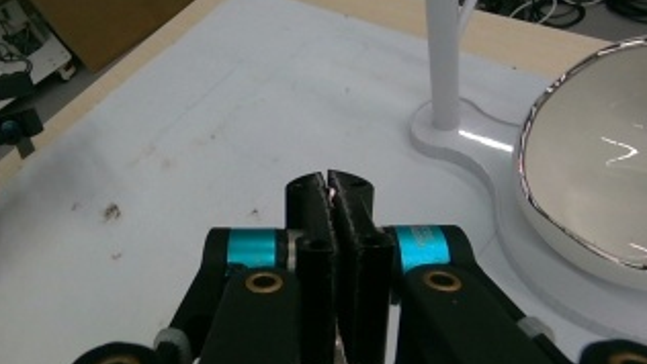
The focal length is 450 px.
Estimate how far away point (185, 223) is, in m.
0.408
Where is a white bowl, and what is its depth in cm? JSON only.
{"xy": [615, 150], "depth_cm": 27.7}
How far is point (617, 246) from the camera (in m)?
0.271
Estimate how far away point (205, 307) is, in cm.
7.8
